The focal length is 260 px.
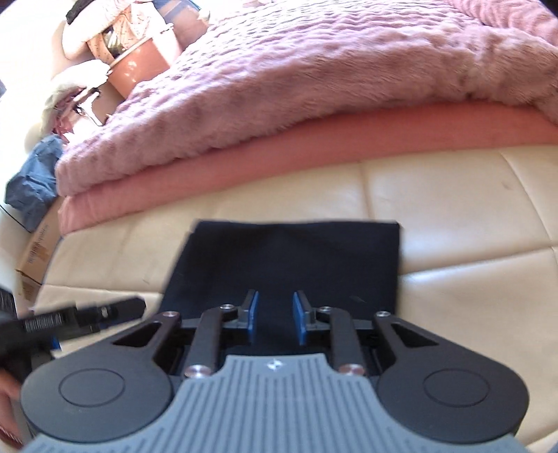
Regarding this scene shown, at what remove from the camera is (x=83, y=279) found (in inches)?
15.93

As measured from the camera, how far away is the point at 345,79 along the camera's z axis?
28.8 centimetres

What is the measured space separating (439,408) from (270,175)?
0.33 m

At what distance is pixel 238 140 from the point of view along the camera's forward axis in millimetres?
370

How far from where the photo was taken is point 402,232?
0.23m

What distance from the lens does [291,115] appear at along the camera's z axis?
33.0cm

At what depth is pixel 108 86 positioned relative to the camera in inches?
55.17

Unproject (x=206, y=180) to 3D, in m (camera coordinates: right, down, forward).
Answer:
(-0.108, -0.083, 0.392)

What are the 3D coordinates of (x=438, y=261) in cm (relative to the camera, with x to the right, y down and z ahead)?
(14.4, 2.4, 19.7)

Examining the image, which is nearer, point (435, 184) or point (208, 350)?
point (208, 350)

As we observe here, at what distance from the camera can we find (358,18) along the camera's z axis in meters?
0.49

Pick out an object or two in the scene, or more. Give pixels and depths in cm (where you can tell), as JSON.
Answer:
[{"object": "compact rectangle", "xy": [295, 250]}, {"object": "cardboard box", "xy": [34, 258]}, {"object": "salmon sheet", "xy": [314, 146], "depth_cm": 33.0}]

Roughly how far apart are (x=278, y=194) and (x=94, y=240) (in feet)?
1.40

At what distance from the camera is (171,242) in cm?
35.1

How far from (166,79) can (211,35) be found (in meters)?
0.77

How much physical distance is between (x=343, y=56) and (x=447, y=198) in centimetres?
22.8

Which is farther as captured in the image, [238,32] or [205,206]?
[238,32]

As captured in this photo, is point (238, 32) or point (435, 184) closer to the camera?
point (435, 184)
